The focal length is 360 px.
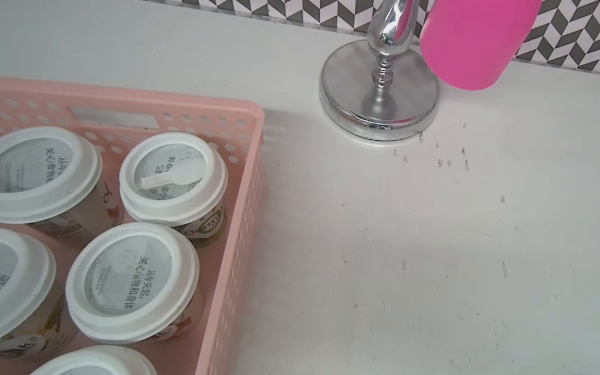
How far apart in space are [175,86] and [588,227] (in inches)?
19.16

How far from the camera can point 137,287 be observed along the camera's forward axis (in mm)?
254

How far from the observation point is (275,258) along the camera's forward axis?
335mm

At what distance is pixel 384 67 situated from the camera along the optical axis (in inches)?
15.79

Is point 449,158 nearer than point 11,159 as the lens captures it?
No

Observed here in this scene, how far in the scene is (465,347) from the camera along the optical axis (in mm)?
288

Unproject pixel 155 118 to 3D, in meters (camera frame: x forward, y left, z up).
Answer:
(0.326, 0.115, 0.053)

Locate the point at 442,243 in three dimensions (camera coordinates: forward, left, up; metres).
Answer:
(0.339, -0.141, -0.052)

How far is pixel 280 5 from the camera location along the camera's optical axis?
0.508 m

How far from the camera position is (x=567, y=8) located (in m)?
0.439

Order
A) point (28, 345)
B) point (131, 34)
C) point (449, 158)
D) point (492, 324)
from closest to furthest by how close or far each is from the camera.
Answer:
point (28, 345), point (492, 324), point (449, 158), point (131, 34)

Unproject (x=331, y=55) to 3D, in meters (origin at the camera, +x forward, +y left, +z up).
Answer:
(0.457, -0.044, 0.155)

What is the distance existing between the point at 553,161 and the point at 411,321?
265 millimetres

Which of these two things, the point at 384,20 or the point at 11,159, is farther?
the point at 384,20

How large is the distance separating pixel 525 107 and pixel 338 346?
37.5cm

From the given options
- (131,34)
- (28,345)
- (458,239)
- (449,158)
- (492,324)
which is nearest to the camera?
(28,345)

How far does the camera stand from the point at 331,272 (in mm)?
327

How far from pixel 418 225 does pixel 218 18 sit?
0.386 m

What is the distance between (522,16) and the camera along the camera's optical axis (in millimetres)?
245

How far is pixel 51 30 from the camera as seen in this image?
504 millimetres

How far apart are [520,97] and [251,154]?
38.0 cm

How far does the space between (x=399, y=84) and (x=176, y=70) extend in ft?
0.888

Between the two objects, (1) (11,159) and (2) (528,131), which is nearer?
(1) (11,159)
